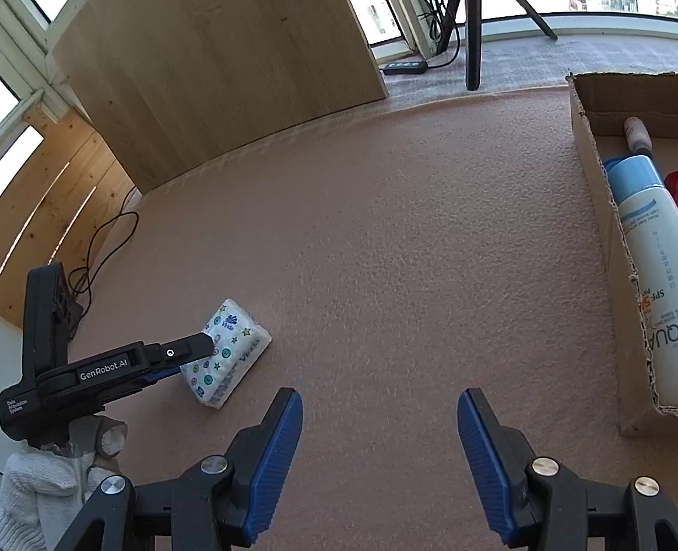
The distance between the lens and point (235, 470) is 2.9 inches.
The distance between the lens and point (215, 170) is 21.0 inches.
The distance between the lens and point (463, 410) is 4.0 inches.
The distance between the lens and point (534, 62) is 13.7 inches.
